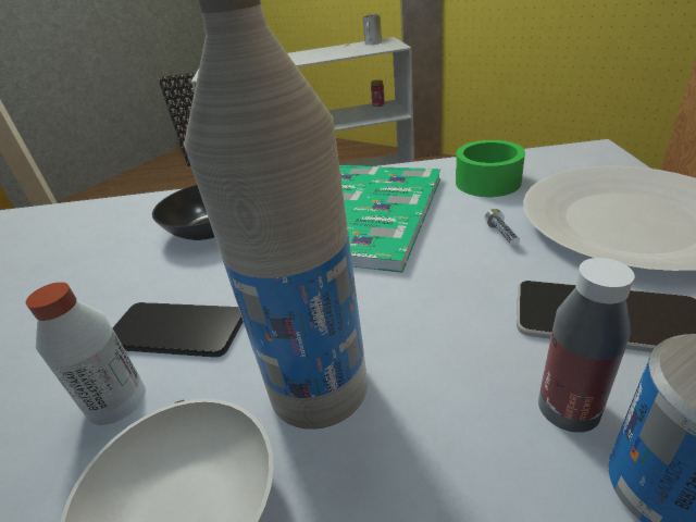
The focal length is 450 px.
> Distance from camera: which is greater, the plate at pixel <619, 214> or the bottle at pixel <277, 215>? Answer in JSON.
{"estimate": "plate"}
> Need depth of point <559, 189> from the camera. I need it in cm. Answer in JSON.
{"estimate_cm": 60.7}
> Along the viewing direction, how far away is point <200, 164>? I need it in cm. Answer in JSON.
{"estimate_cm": 24.0}
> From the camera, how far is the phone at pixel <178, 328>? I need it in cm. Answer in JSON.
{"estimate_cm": 46.7}
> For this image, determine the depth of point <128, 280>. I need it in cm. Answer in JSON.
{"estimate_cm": 56.8}
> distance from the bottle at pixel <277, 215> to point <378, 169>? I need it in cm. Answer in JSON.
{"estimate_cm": 49.4}
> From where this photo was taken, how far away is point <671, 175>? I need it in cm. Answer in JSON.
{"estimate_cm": 59.1}
